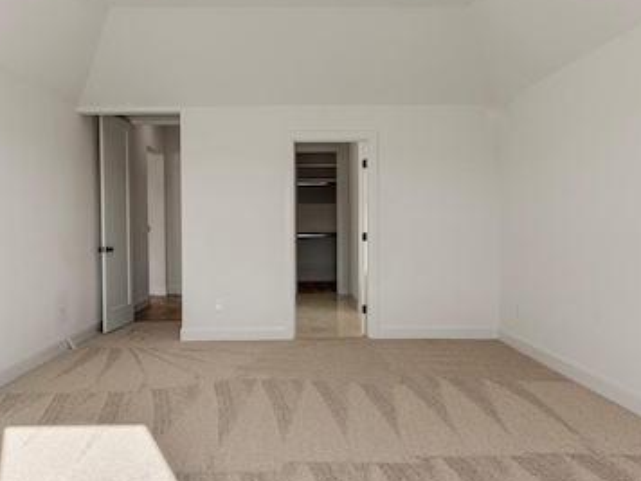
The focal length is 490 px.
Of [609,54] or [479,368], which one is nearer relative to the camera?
[609,54]

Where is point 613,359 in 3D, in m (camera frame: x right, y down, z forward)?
(1.99, 0.82, 3.52)

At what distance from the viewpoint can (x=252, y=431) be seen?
287 cm

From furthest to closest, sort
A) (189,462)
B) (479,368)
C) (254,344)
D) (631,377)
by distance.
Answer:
1. (254,344)
2. (479,368)
3. (631,377)
4. (189,462)

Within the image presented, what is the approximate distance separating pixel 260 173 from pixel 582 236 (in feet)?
9.89

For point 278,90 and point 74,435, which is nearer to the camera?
point 74,435

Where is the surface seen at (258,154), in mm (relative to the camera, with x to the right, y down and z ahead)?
(-676, -917, 5190)

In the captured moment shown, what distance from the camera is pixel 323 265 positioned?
1000cm

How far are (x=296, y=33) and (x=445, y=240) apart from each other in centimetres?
259

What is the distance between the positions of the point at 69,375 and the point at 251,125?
9.72 ft

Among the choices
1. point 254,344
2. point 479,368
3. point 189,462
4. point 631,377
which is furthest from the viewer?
point 254,344

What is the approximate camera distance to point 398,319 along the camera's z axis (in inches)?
209

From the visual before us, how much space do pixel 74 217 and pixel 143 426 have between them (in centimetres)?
280

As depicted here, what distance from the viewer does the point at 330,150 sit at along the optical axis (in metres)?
8.93

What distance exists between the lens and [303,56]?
15.3 feet

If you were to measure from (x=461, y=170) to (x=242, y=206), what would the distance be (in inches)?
93.3

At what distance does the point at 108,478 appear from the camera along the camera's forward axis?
228 centimetres

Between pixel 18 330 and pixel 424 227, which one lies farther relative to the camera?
pixel 424 227

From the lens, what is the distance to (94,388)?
357 cm

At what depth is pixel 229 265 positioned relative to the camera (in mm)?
5205

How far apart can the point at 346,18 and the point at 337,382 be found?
10.2ft

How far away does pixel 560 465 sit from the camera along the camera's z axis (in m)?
2.53

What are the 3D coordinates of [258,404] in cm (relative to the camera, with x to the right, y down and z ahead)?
(-43, 111, 332)
